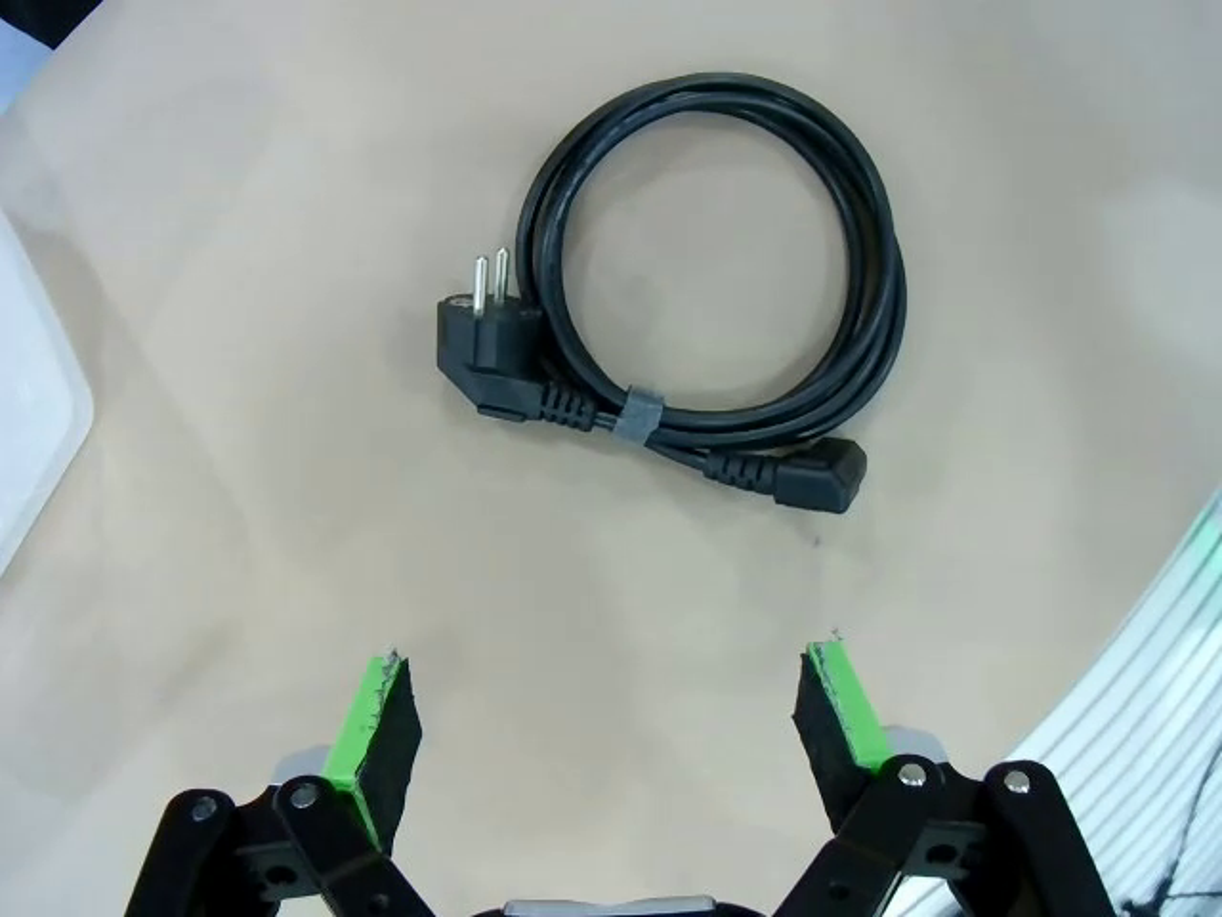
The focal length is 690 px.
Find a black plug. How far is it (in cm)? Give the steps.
Location: (485, 339)
Endpoints: (457, 385), (539, 340)
Size in the image = √((539 - 457)² + (385 - 340)²) = 94 px
Real size ≈ 3.3 cm
Depth = focal length · real size / size in the image = 690 · 3.3 / 94 = 24.2 cm
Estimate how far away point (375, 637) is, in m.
0.254
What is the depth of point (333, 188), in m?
0.251
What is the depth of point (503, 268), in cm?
25.2
